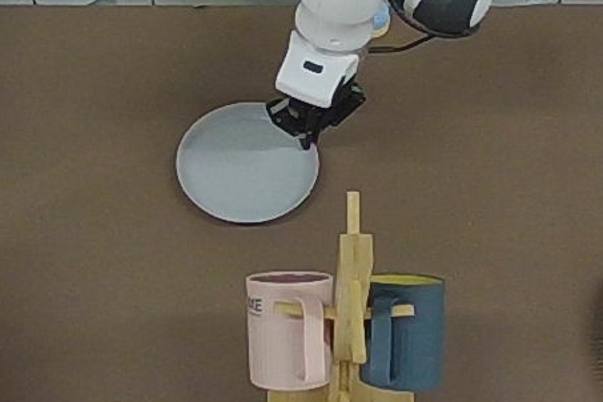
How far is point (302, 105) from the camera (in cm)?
99.4
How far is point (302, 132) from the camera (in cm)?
104.7
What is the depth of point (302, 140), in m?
1.071
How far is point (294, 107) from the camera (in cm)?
99.1
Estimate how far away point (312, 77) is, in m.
0.881
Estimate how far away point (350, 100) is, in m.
1.031
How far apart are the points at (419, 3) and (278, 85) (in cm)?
17.4
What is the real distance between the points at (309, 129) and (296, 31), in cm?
18.1
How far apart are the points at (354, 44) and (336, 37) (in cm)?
2.6
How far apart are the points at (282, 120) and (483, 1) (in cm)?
28.7
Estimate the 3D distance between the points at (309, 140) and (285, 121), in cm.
7.3
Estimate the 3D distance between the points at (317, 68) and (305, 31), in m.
0.042
